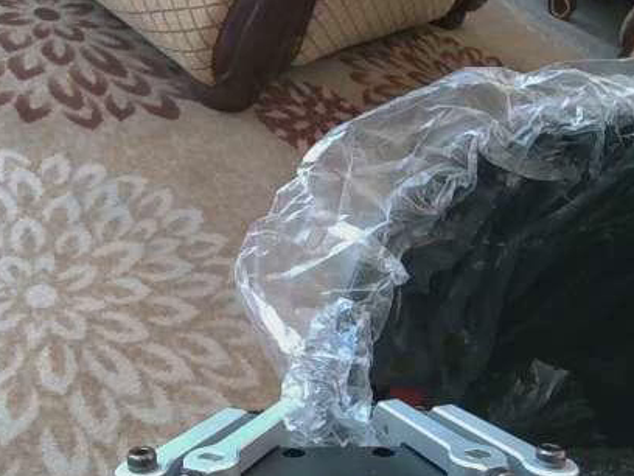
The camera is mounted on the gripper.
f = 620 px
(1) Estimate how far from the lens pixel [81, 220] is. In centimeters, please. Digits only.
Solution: 69.3
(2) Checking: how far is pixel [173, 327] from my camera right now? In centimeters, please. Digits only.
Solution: 63.3
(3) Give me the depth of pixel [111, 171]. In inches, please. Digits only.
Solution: 30.1
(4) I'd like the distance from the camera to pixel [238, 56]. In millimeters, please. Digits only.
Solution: 851
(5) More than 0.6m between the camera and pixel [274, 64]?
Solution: yes
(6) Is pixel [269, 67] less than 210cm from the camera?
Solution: yes
